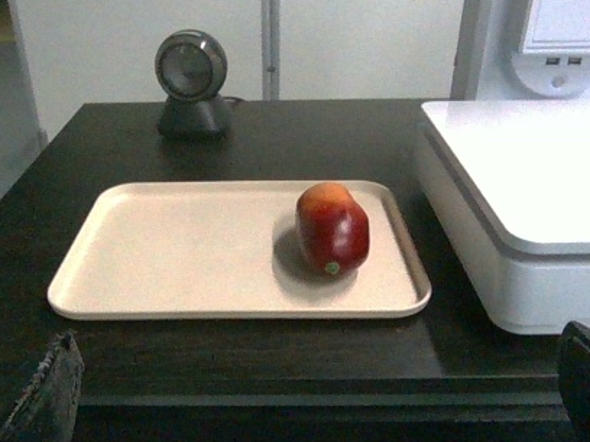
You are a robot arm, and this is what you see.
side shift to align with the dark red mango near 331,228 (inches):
1.8 right
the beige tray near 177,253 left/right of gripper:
left
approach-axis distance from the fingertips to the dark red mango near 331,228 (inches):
12.6
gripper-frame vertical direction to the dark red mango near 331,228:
down
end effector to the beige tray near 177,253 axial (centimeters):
36.3
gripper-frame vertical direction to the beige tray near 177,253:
down
